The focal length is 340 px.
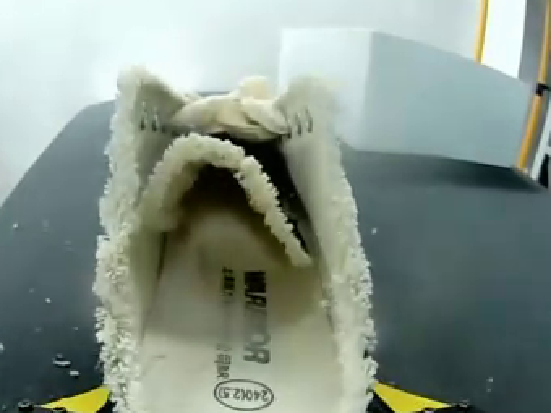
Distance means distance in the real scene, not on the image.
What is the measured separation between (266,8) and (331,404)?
5.111 feet

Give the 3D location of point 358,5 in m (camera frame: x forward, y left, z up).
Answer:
(1.380, -0.399, 0.957)

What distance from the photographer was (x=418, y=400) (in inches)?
3.15

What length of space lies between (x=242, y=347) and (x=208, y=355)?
0.039ft

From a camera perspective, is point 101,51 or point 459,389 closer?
point 459,389

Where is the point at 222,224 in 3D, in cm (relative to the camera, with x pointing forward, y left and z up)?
(15.7, 2.4, -0.8)

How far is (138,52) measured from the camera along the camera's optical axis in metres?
1.286

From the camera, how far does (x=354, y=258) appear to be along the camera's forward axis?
9.4cm

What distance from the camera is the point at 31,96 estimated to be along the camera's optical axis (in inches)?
48.13

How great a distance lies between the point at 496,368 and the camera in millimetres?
128

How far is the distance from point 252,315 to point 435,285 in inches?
4.68

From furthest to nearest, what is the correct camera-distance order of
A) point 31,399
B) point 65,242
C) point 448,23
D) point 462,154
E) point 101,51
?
point 448,23 > point 101,51 > point 462,154 > point 65,242 > point 31,399

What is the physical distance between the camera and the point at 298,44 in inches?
21.51

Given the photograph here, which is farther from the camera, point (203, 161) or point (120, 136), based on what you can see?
point (203, 161)

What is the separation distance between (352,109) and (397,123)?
0.183ft

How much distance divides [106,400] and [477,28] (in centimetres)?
212.2

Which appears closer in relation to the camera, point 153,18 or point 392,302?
point 392,302

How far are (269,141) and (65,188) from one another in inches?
7.69

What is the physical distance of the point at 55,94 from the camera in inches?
49.43

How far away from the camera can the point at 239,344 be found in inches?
4.24

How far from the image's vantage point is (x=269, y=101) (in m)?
0.182

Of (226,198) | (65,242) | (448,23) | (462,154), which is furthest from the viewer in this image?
(448,23)

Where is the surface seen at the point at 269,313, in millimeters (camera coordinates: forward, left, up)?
(123, 2, -39)
